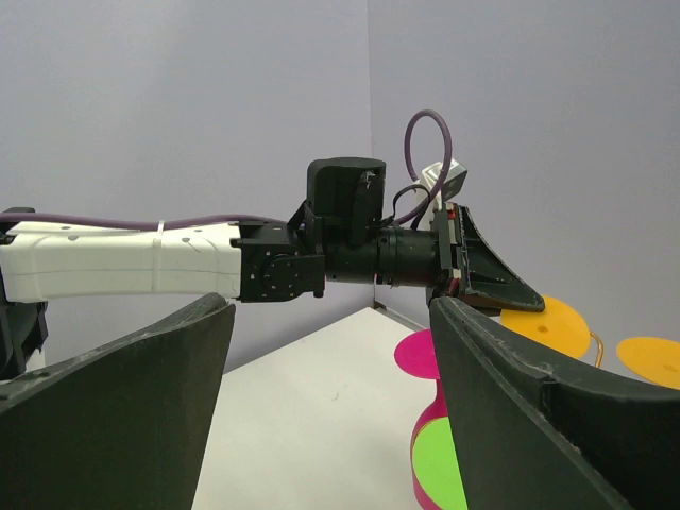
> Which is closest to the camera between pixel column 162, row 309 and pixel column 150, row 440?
pixel column 150, row 440
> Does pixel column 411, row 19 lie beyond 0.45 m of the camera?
yes
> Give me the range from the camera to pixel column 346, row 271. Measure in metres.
0.39
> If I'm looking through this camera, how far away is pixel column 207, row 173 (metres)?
0.74
